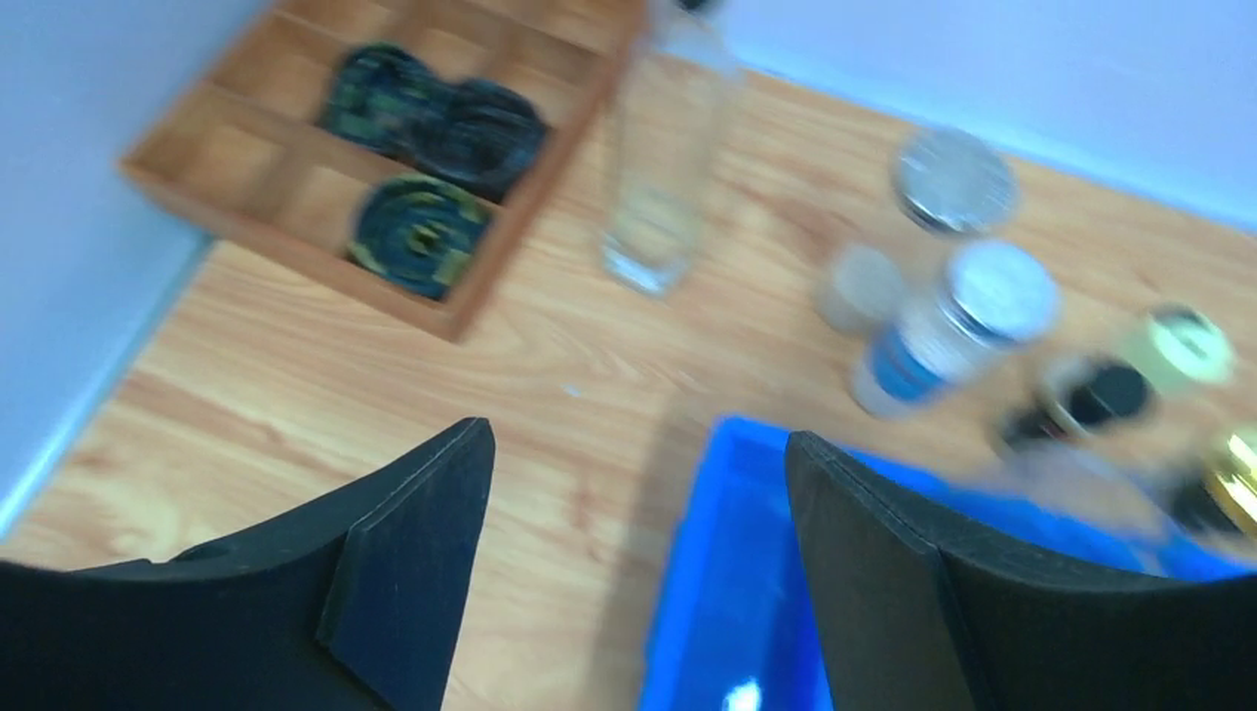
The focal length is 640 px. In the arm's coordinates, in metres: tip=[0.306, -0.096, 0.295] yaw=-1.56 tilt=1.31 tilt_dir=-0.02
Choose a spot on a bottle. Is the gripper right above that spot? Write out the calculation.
Bottle: at (682, 80)
Spot straight below the gripper: (592, 579)
Gap right in the image ~ 0.024 m
Gap up in the image ~ 0.206 m
Image right, in the arm's axes = (cos(yaw), sin(yaw)) = (cos(-1.56), sin(-1.56)) = (0.011, -1.000)
Image up, in the arm's axes = (-sin(yaw), cos(yaw)) = (1.000, 0.011)
Move = gap right * image right + gap up * image up = 0.024 * (0.011, -1.000) + 0.206 * (1.000, 0.011) = (0.206, -0.022) m
New position = tip + move = (0.306, -0.096) + (0.206, -0.022) = (0.512, -0.118) m
Distance to move = sqrt(0.206**2 + (-0.022)**2) = 0.207 m
Lined up (within 0.02 m)? 0.207 >= 0.02, so no
